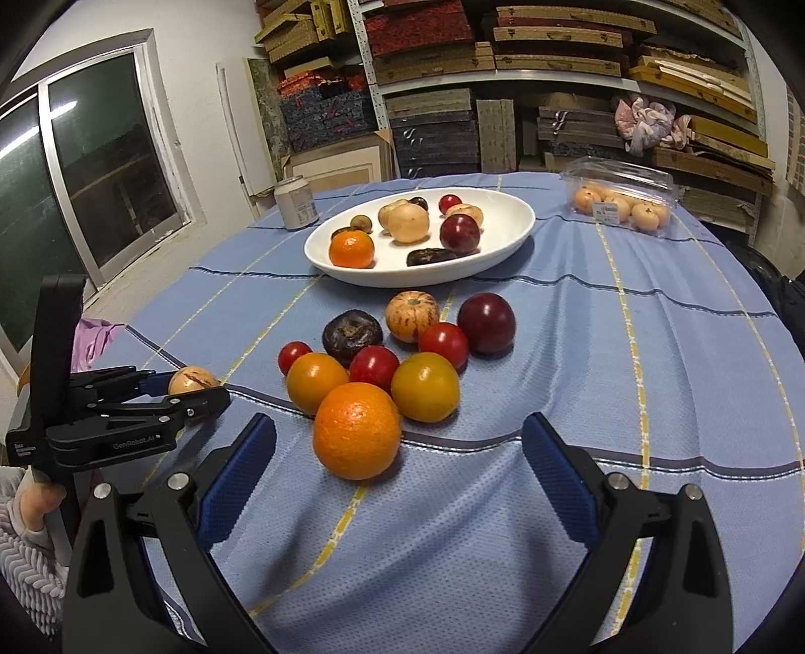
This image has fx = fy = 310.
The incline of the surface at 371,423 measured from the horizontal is 34°.
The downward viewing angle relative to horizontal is 38°.
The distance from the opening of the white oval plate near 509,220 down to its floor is 32 millimetres.
